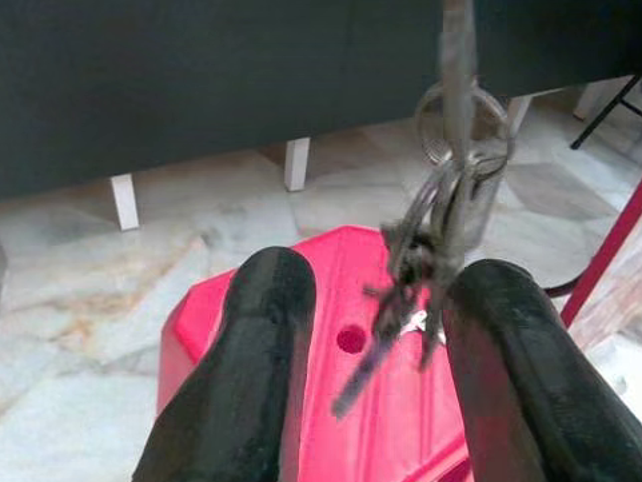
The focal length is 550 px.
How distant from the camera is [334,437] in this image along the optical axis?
17.23 inches

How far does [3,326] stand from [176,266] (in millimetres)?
332

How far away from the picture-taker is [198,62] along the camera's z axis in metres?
0.923

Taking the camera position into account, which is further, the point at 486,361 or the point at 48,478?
the point at 48,478

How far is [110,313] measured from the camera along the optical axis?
1048 millimetres

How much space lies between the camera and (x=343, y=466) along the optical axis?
42.1 centimetres

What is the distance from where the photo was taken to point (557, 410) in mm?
62

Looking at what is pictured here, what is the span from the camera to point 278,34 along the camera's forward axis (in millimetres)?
962

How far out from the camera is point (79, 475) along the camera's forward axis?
826 mm

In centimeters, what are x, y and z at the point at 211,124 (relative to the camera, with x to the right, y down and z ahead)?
(-20.1, -21.3, 101.7)

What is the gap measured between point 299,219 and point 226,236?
0.606ft

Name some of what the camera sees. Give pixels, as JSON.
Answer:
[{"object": "keys", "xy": [437, 232]}]

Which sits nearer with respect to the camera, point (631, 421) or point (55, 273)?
point (631, 421)

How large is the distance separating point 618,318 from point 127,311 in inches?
34.08

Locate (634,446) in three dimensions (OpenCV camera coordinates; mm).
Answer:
(35, 23, 58)

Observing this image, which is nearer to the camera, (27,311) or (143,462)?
(143,462)

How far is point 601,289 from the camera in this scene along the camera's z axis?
63.8 cm

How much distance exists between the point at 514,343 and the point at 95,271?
1.152 metres
